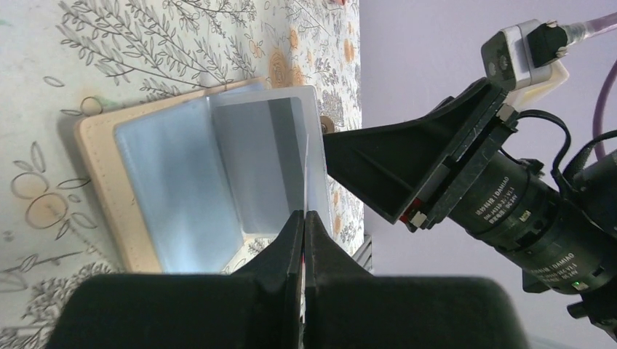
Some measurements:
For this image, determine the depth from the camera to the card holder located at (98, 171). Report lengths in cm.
11.5

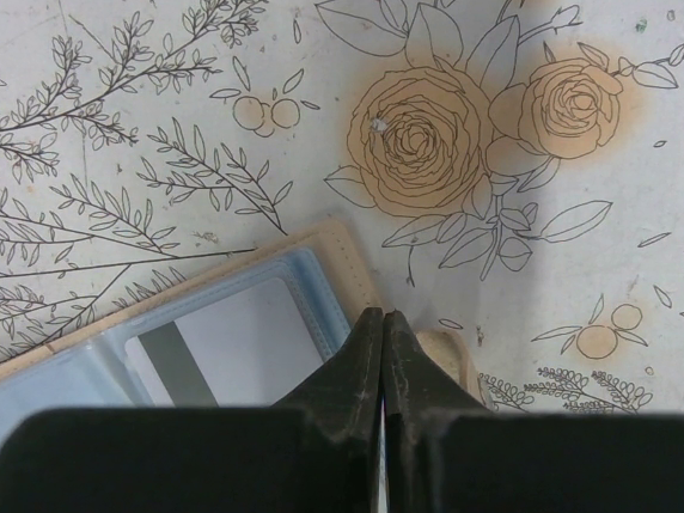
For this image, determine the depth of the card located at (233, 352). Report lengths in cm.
15.3

